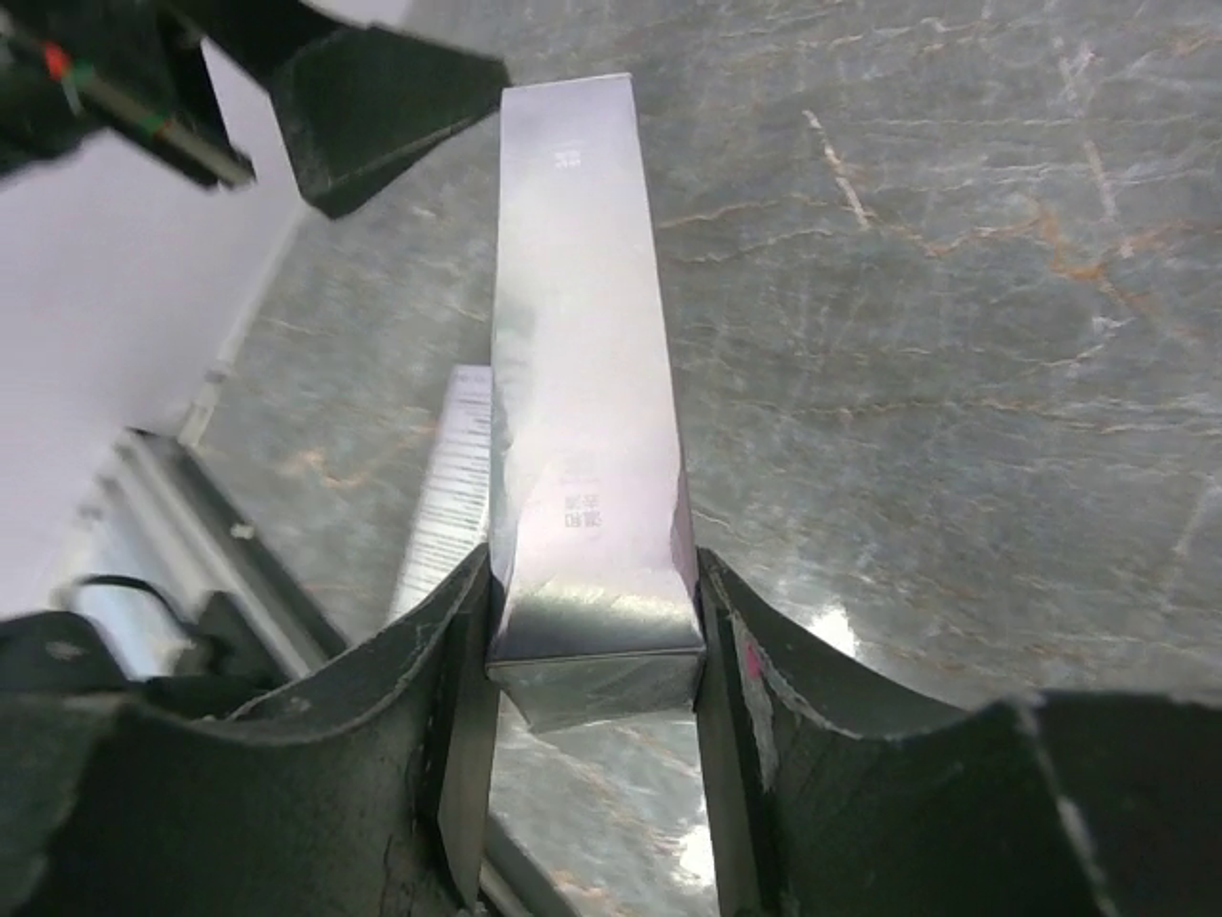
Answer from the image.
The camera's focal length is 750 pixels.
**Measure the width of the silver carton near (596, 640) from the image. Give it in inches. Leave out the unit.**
1.3

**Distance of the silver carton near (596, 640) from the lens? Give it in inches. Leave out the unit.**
4.6

